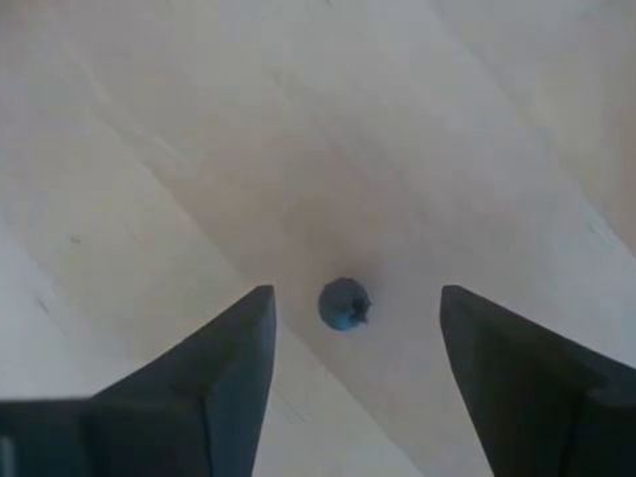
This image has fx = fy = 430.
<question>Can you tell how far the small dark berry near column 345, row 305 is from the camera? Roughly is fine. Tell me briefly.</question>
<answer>126mm from the camera.</answer>
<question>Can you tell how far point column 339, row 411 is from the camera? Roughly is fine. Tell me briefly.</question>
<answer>134mm from the camera.</answer>
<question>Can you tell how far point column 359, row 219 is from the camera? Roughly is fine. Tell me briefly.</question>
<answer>124mm from the camera.</answer>
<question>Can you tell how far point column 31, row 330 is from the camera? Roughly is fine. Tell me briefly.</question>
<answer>139mm from the camera.</answer>
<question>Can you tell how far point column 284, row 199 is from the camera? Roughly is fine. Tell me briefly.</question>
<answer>125mm from the camera.</answer>
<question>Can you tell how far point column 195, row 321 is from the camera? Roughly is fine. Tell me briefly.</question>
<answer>133mm from the camera.</answer>
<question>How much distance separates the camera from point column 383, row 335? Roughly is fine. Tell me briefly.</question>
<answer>About 128mm from the camera.</answer>
